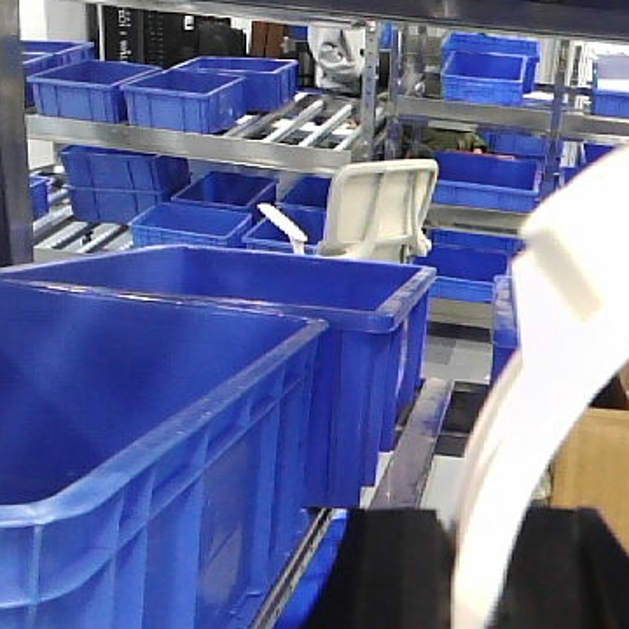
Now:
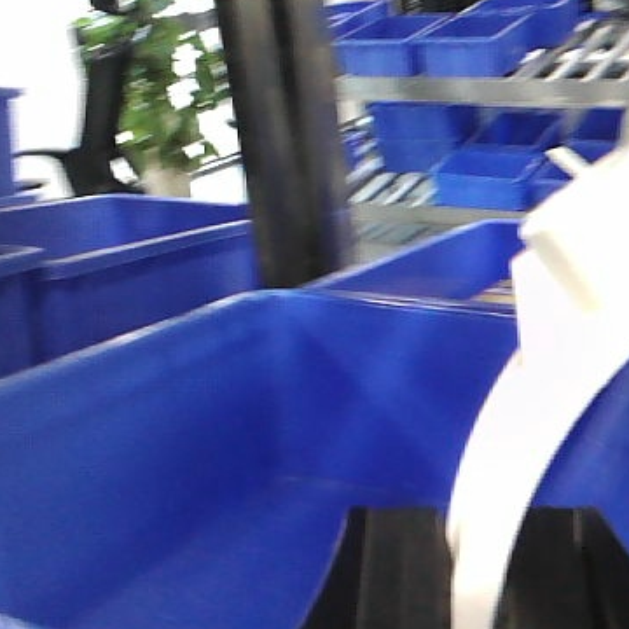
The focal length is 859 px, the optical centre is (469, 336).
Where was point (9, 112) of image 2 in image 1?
out of view
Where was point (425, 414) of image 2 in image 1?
[94, 402]
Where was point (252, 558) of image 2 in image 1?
out of view
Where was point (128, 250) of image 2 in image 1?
out of view
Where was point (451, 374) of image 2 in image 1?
[123, 360]
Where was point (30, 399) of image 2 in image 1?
out of view
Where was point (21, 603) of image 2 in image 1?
out of view
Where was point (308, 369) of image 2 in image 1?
out of view
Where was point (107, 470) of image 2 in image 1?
out of view
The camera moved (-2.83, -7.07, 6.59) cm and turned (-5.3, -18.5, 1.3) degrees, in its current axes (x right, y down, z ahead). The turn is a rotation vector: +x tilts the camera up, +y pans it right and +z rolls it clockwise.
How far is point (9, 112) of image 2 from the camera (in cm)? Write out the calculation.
Match in image 1: out of view, so can't triangulate
Estimated depth: about 118.6 cm
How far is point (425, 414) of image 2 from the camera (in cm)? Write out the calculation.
Match in image 1: (94, 402)
Lens distortion: small
Corrected for the turn = (94, 402) rotated by (5.3, 18.5, -1.3) degrees = (394, 324)
Parallax in y = 324 - 414 = -90 px
Pixels from centre = 324 - 336 = -12 px
Depth = (focal length * move down - pixels from centre * move ahead) / parallax = (859 * (-7.07) - (-12) * 6.59) / (-90) = (-6073.13 - (-79.08)) / (-90) = -5994.05 / (-90) = 66.6 cm
